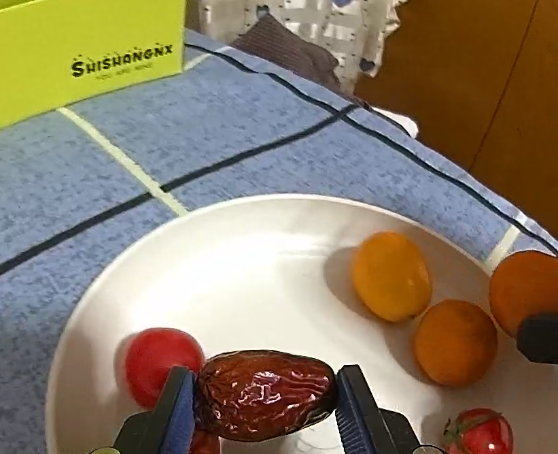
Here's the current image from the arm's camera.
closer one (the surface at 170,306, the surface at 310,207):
the surface at 170,306
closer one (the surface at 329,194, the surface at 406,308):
the surface at 406,308
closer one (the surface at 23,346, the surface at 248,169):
the surface at 23,346
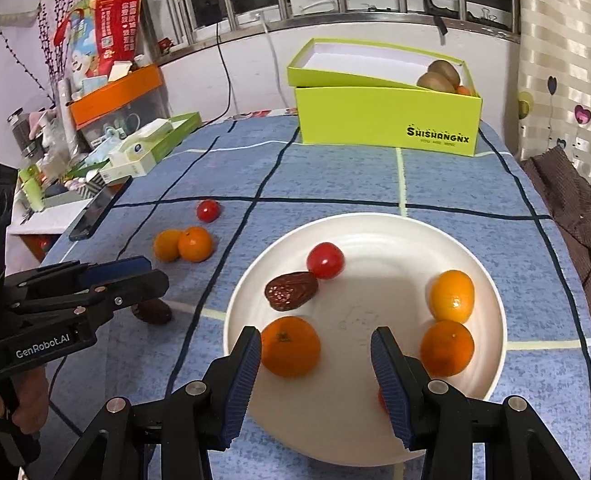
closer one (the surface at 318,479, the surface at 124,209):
the surface at 318,479
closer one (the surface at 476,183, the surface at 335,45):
the surface at 476,183
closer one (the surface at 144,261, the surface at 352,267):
the surface at 144,261
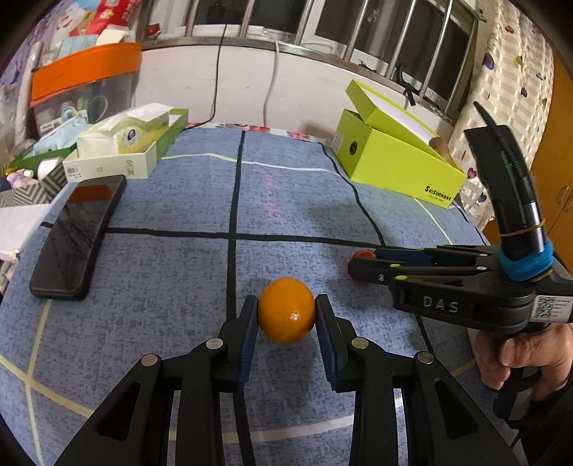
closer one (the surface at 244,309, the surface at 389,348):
the surface at 244,309
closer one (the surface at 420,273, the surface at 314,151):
the surface at 420,273
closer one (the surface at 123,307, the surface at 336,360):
the surface at 336,360
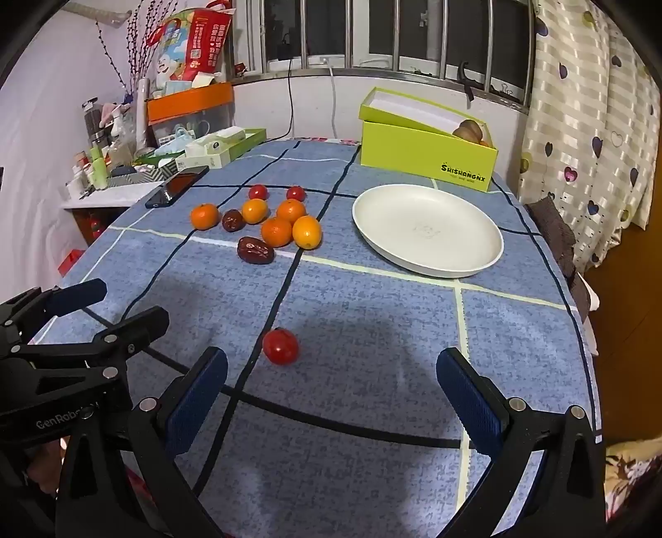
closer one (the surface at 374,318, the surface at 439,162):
the surface at 374,318
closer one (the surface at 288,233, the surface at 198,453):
the surface at 198,453
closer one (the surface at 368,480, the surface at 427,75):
the surface at 368,480
